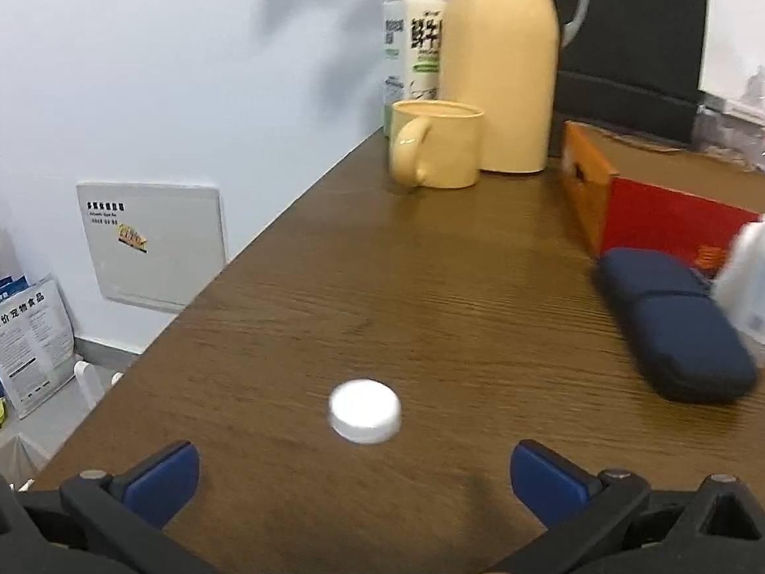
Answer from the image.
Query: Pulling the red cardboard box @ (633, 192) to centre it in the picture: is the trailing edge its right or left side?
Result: right
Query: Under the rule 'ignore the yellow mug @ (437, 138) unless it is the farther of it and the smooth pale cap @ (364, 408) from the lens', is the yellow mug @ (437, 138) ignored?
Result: no
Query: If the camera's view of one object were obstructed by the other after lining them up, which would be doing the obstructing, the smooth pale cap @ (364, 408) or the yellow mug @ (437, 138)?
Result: the smooth pale cap
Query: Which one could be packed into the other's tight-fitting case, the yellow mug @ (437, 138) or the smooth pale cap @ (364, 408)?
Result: the smooth pale cap
